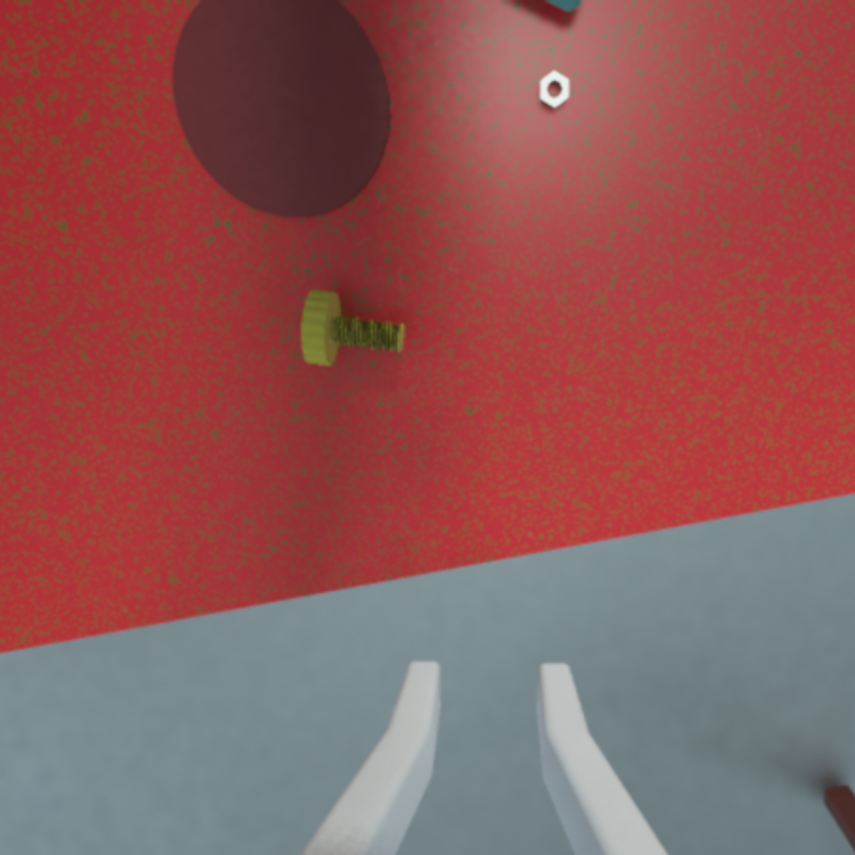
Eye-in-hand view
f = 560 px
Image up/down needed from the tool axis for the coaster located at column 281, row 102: up
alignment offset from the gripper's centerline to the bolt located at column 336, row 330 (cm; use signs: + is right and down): [-8, -7]
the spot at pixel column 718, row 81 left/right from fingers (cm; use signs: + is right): 11
